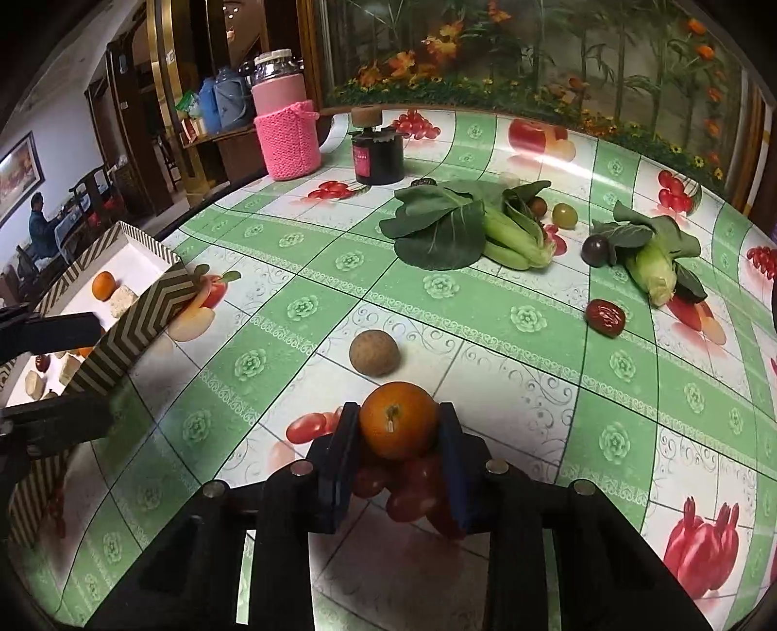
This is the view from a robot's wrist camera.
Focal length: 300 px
gripper aperture needed for the orange near <398, 426>? Roughly is fine.
=> 3 centimetres
which of the dark jar near <379, 155> and the brown round fruit near <375, 351> does the camera see from farther away
=> the dark jar
How much is the distance from the dark jar near <379, 155> to the orange near <398, 426>? Roughly is fine.
=> 28 centimetres
Check whether the brown round fruit near <375, 351> measures more than 6 centimetres from side to side.
=> no
How far is the pink knit-covered jar near <287, 138> from where the picture was taken? Roughly is fine.
=> 30 centimetres
Which sits further from the lens, the orange near <398, 426> or the red date near <605, 318>?
=> the red date
